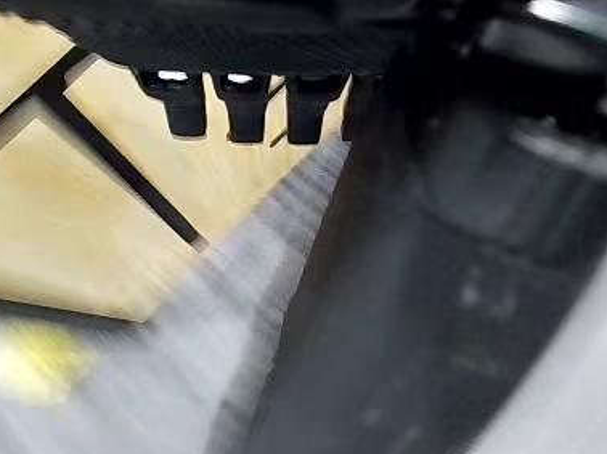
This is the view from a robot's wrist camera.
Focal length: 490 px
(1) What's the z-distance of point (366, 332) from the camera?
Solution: Point (366, 332) sits about 6.4 cm away.
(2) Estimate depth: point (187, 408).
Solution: 63.5 cm or so.
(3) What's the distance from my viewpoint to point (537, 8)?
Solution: About 4.4 cm.
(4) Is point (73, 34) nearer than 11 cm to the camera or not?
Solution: Yep
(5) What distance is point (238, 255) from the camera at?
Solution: The camera is 67.8 cm from point (238, 255).
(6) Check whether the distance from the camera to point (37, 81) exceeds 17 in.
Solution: Nope
